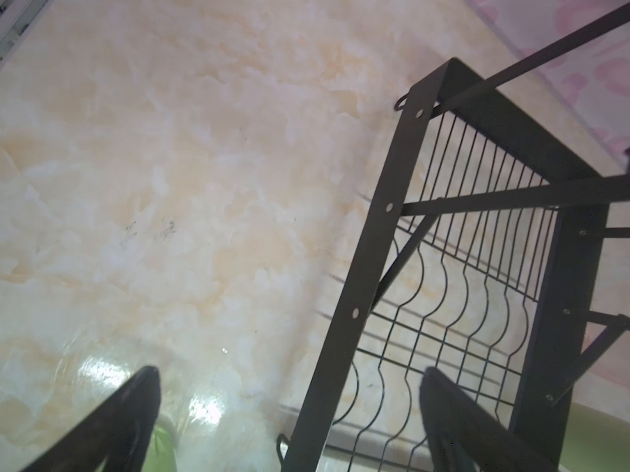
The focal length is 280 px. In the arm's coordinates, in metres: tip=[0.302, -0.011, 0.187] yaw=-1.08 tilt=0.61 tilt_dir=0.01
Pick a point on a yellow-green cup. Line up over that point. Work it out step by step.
Yellow-green cup: pixel (607, 445)
Going straight down, the gripper lands at: (226, 295)
Gap right in the picture ≈ 0.403 m
Gap up in the picture ≈ -0.160 m
Picture right, in the arm's axes = (cos(yaw), sin(yaw)) = (cos(-1.08), sin(-1.08)) = (0.471, -0.882)
Picture up, in the arm's axes = (-sin(yaw), cos(yaw)) = (0.882, 0.471)
Move = gap right · picture right + gap up · picture up = 0.403 · (0.471, -0.882) + (-0.160) · (0.882, 0.471) = (0.049, -0.431) m
New position = tip + move = (0.302, -0.011) + (0.049, -0.431) = (0.351, -0.442) m
Length of the move = √(0.049² + (-0.431)²) = 0.434 m
Lined up to begin with (within 0.02 m)? 0.434 ≥ 0.02, so no
